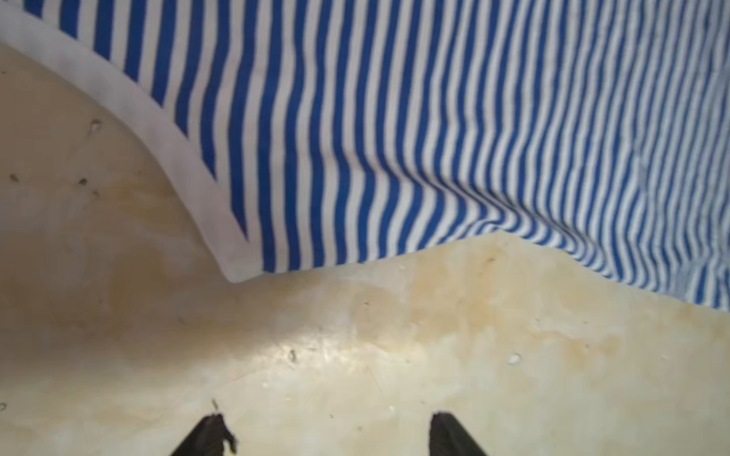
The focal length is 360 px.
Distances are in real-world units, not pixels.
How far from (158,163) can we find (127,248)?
3.1 centimetres

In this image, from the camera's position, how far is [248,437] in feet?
0.472

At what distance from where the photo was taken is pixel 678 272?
0.738 feet

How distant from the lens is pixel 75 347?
116mm

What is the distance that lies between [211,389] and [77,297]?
0.059m

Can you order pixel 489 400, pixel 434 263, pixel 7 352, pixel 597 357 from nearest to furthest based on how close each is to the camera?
pixel 7 352
pixel 434 263
pixel 489 400
pixel 597 357

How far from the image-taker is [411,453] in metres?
0.175

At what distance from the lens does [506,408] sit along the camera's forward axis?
0.194 m

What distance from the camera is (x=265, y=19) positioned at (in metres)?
0.129

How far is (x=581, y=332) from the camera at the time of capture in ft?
0.678

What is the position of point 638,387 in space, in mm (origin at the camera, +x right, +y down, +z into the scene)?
(160, 88, 229)

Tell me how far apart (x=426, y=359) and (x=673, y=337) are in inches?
6.54

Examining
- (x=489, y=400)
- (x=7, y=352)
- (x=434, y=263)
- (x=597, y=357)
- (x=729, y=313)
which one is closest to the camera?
(x=7, y=352)

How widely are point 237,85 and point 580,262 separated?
186 mm

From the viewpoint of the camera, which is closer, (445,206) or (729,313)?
(445,206)

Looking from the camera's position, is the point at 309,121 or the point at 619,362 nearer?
the point at 309,121

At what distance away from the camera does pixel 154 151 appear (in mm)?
120

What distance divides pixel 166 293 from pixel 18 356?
5.2 centimetres

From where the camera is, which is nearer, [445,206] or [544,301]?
[445,206]

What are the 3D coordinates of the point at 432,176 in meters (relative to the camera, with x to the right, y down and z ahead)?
(0.029, -0.021, 0.162)

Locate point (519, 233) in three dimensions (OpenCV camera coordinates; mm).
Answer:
(73, 3, 182)

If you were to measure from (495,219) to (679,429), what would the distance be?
0.198 metres

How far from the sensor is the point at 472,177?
0.556ft
